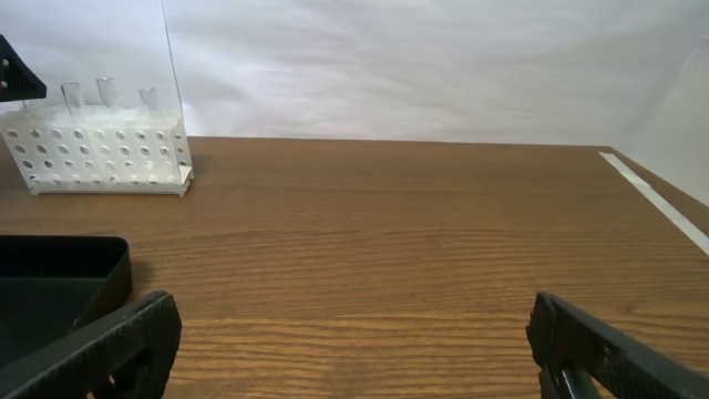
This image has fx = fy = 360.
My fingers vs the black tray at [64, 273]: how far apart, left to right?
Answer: 26.7 centimetres left.
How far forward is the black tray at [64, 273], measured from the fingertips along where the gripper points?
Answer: 14.6 centimetres.
